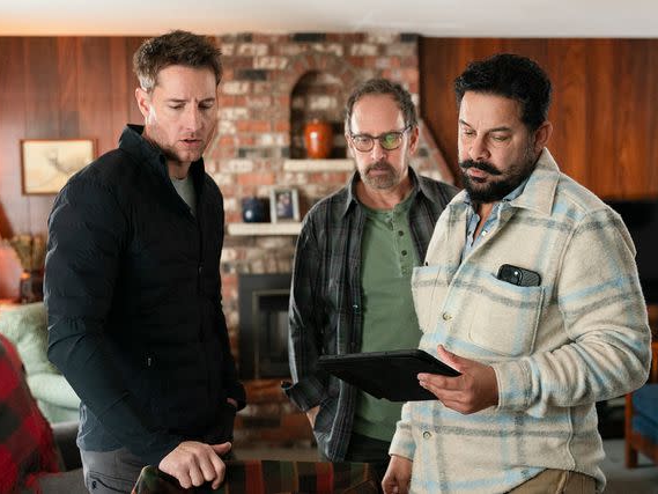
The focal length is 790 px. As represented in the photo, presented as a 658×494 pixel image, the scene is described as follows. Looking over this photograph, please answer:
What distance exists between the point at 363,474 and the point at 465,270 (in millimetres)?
410

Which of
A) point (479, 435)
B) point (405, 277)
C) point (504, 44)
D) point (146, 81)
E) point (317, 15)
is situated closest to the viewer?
point (479, 435)

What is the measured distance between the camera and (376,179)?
6.87 ft

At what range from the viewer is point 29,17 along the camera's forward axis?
494 cm

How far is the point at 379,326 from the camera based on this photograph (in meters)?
2.06

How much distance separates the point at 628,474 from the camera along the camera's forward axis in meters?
4.26

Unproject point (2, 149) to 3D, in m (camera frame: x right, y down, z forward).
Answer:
(-2.30, -0.68, 5.56)

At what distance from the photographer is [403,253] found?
2075 mm

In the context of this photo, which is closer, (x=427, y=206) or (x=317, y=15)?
(x=427, y=206)

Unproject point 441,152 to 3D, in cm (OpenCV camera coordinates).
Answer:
(80, -68, 567)

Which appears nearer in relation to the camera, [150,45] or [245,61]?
[150,45]

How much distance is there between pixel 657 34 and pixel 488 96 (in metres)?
5.04

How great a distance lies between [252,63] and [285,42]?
264 mm

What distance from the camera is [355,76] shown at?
5458mm

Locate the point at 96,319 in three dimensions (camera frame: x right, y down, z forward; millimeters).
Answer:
(-413, 129, 1402)

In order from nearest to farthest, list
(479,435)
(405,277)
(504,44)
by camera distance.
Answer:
1. (479,435)
2. (405,277)
3. (504,44)

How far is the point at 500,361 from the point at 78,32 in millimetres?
4885

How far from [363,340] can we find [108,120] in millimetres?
4050

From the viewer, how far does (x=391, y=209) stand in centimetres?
215

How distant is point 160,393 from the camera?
1577 millimetres

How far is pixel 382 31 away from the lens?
5.44 metres

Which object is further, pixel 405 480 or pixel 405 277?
pixel 405 277

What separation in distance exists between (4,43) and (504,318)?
16.8ft
